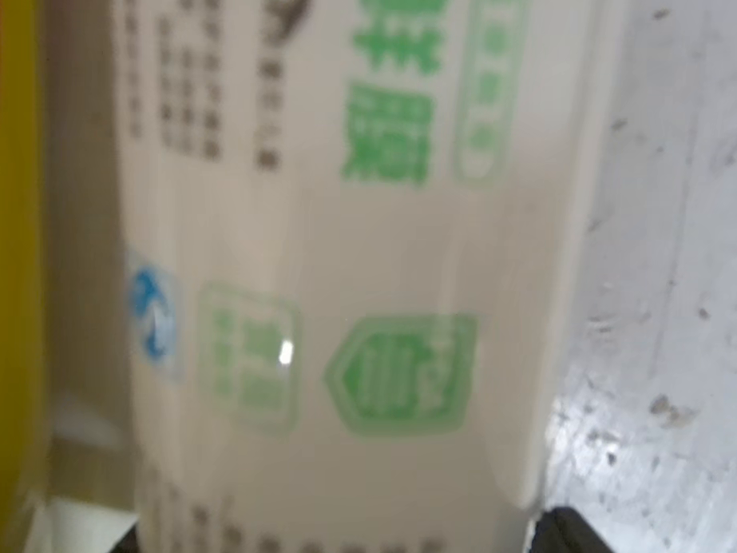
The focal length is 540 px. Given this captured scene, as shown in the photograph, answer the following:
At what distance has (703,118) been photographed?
0.081 metres

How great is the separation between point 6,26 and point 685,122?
91 millimetres

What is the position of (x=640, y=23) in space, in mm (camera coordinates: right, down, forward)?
(40, -35, 76)

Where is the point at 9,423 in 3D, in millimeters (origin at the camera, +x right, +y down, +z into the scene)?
(-46, 17, 70)

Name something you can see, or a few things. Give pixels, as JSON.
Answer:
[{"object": "white-and-green roll", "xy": [346, 253]}]

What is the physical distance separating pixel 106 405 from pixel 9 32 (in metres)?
0.060

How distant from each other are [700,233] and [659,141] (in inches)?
0.65

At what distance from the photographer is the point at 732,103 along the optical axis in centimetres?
8.0

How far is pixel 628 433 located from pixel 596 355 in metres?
0.017

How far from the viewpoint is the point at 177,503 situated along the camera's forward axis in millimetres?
58

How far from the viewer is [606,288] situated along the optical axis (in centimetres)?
9.0

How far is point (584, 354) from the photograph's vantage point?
94mm

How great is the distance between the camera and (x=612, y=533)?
10.7 centimetres

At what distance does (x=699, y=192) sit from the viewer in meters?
0.085

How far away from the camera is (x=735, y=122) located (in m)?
0.081
